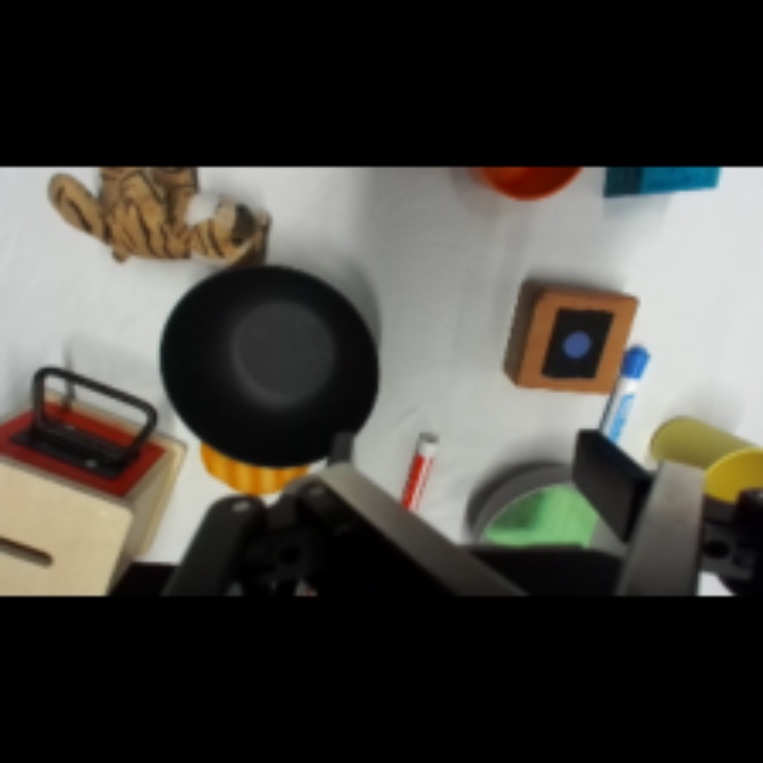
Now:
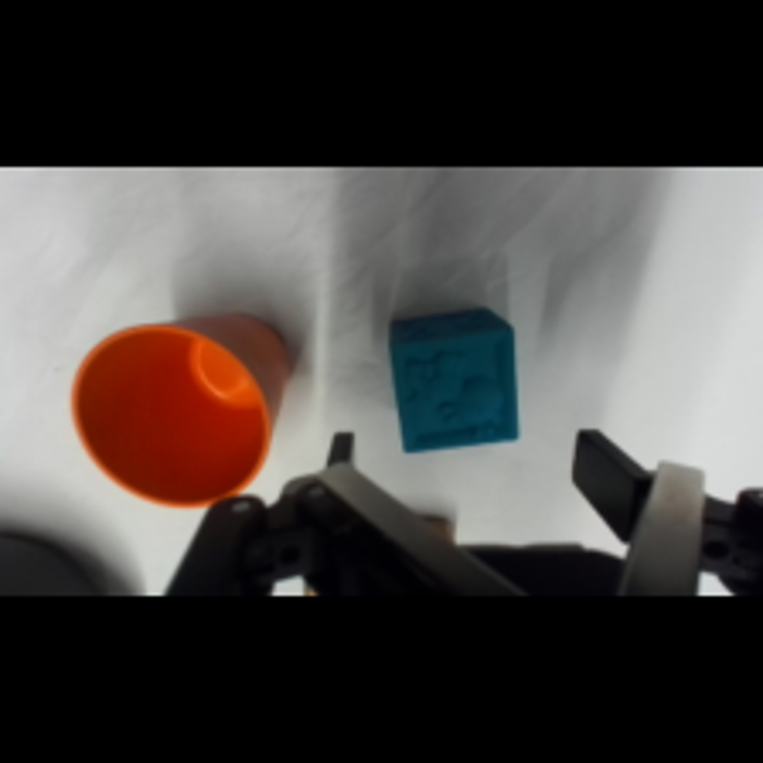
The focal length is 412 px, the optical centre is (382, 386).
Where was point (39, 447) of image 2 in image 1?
[331, 213]
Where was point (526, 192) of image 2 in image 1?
out of view
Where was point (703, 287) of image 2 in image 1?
out of view
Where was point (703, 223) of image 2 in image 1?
out of view
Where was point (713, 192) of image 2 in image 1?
out of view
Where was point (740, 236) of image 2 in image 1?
out of view
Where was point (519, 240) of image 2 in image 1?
out of view
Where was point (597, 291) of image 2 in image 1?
out of view
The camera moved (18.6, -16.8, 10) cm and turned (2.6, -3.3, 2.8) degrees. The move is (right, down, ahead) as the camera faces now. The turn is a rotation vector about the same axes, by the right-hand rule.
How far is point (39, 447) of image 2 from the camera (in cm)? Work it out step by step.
In image 1: (331, 213)
Lens distortion: small
With the camera's turn undone = (331, 213) rotated by (-2.6, 3.3, -2.8) degrees = (348, 238)
Disparity in x = 348 − 39 = 309 px
Pixels from centre = 348 − 382 = -34 px
Depth = (focal length × move right − pixels from centre × move ahead) / disparity = (412 × 18.6 − (-34) × 10) / 309 = (7663.2 − (-340)) / 309 = 8003.2 / 309 = 25.9 cm
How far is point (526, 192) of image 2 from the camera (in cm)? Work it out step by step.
In image 1: out of view, so can't triangulate
Estimated depth ≈ 20.7 cm
